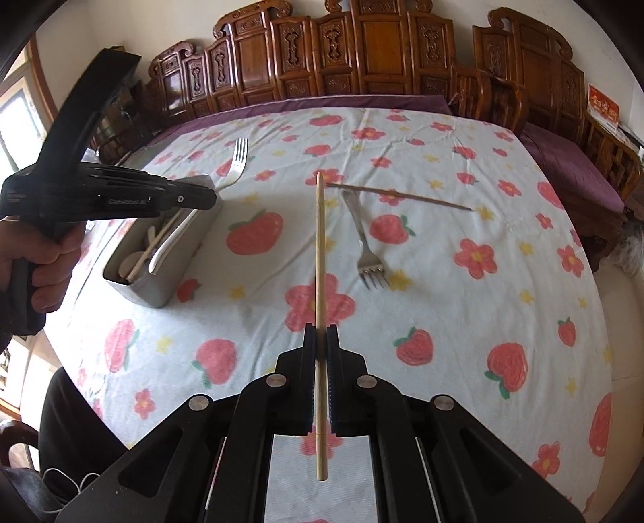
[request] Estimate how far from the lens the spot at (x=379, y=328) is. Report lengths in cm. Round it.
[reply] 22 cm.
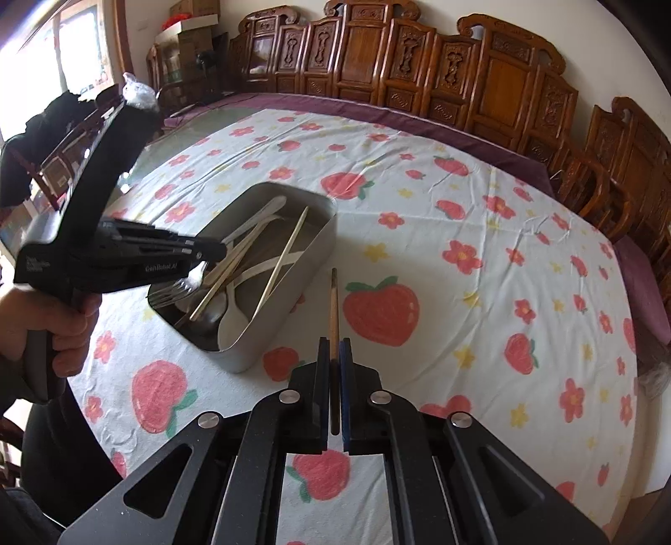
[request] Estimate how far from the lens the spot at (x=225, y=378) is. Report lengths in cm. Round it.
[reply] 22 cm.
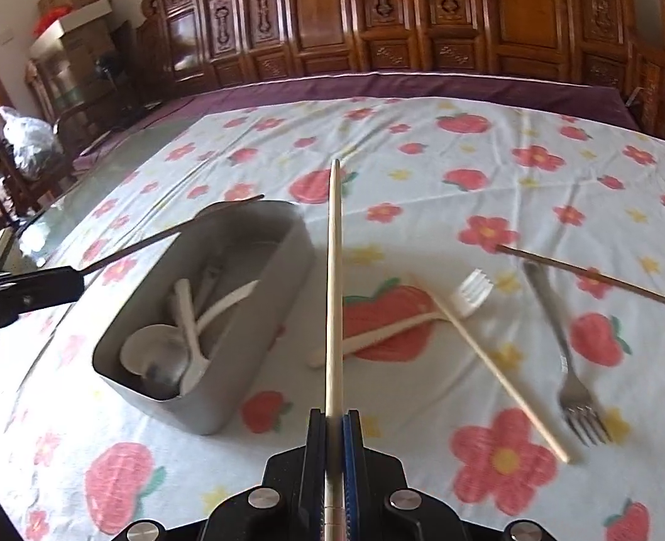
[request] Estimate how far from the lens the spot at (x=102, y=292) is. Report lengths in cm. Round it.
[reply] 42 cm.
